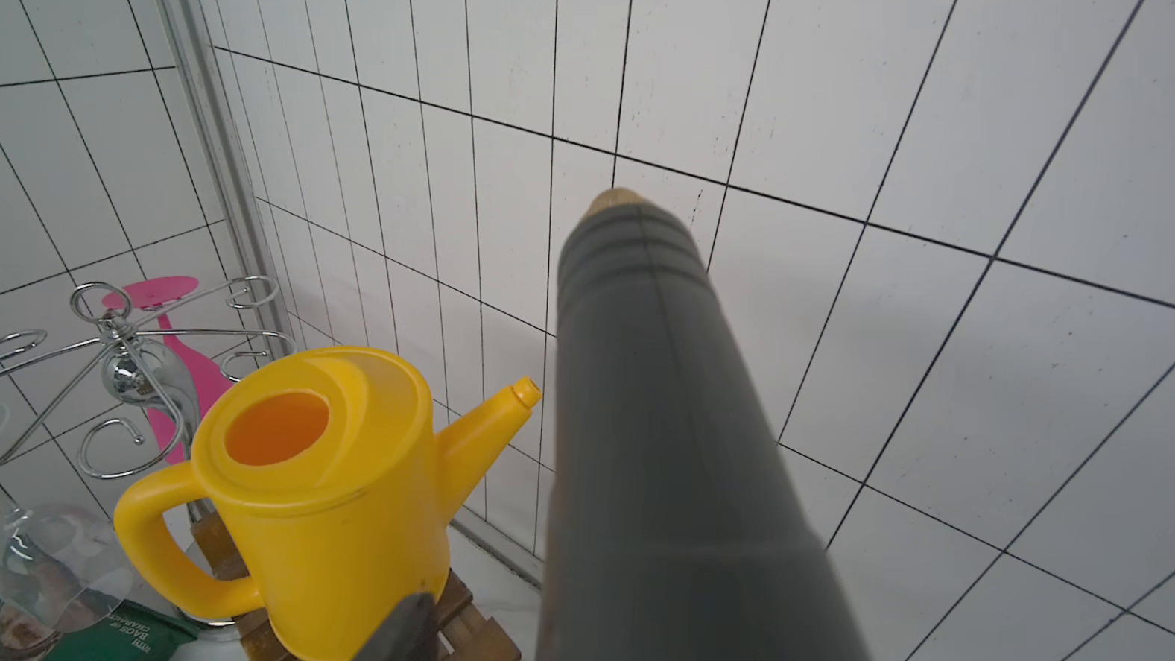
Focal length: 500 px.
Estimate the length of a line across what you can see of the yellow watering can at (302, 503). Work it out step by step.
Real span ≈ 14.3 cm
Opposite edges: (247, 611), (380, 350)
Span in the image = √((380 - 247)² + (611 - 350)²) = 293 px
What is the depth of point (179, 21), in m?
0.53
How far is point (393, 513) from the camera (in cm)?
21.4
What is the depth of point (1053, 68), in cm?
20.6
